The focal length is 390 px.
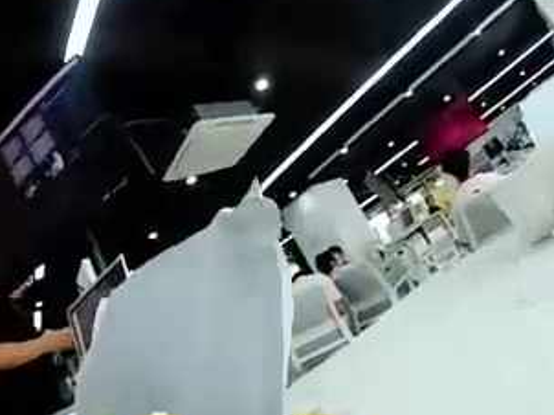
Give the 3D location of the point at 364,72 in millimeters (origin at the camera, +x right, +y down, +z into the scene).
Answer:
(1037, -1582, 4264)

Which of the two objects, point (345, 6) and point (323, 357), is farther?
point (345, 6)

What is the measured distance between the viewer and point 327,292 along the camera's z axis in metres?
2.807

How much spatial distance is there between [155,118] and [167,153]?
35.4cm

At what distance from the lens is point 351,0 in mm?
3124

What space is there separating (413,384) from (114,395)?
0.323m

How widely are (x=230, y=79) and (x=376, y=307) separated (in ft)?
7.602

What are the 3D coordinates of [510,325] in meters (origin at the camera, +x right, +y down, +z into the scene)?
(0.273, 0.126, 0.370)

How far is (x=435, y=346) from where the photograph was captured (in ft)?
1.547

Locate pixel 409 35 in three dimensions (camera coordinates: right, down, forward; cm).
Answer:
(143.7, -183.1, 365.7)

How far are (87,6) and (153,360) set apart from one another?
194.7 centimetres

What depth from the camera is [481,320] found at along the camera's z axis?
454mm

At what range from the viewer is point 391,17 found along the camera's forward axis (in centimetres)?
356.2

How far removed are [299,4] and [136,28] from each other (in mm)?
1362

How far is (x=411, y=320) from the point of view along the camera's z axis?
2.311 feet

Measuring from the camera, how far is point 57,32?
6.606ft

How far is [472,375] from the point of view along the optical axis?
316mm

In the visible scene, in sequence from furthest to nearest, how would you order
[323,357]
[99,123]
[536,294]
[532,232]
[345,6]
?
[345,6] > [323,357] > [99,123] > [532,232] > [536,294]

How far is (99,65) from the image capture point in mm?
2454

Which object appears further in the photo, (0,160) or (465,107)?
(465,107)

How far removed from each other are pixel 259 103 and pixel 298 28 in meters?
0.965

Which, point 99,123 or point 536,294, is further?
point 99,123

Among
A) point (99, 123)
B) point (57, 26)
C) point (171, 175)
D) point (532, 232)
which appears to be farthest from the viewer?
point (171, 175)
